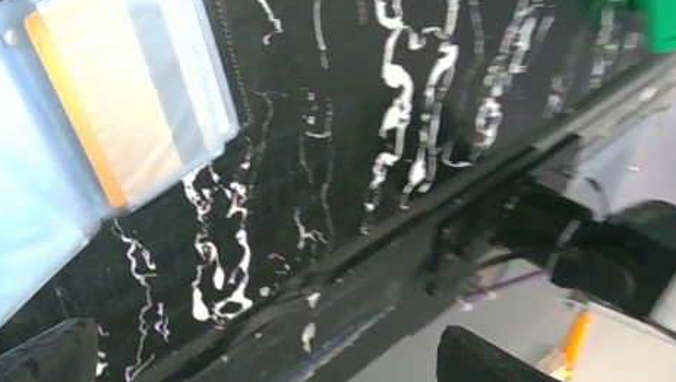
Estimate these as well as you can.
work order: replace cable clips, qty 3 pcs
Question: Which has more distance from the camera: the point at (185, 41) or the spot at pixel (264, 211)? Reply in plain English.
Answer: The more distant is the spot at pixel (264, 211).

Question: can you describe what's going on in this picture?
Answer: it's a tilted close view of a dark surface covered in squiggly white marks, with something in clear plastic lying on it at the upper left. past the edge on the right there's some blurry black equipment and a pale area. dark gripper parts poke in along the bottom.

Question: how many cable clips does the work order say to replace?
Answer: it says to replace 3 pcs.

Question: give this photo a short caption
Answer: marked-up black surface seen from a gripper camera

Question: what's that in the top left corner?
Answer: it looks like a clear plastic sleeve or folder with something striped inside.

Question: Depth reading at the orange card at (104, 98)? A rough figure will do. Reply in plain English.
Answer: 23 cm from the camera.

